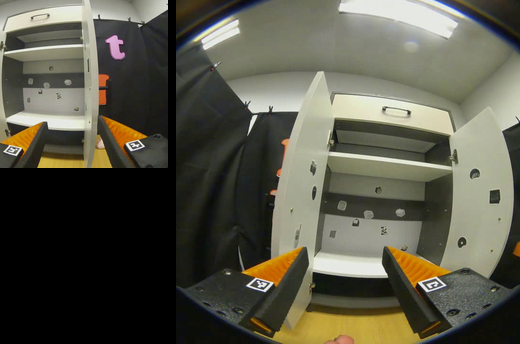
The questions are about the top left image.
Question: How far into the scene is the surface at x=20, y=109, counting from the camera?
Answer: 11.1 in

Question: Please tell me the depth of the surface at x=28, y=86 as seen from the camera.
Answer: 12.1 in

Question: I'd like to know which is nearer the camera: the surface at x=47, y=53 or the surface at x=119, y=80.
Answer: The surface at x=47, y=53

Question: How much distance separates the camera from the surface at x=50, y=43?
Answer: 12.1 in

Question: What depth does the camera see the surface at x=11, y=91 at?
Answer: 9.5 in

